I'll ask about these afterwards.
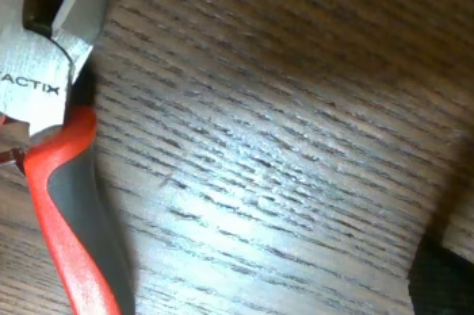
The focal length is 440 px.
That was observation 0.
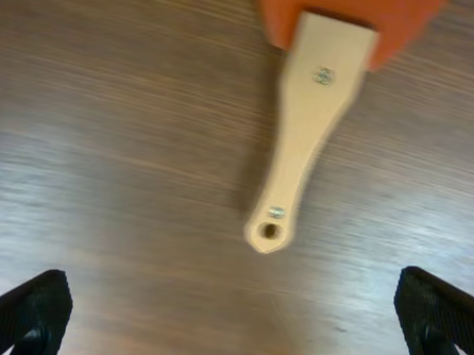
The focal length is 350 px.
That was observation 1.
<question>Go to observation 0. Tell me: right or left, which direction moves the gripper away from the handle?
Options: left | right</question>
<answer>right</answer>
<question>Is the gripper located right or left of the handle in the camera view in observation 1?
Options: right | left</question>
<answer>left</answer>
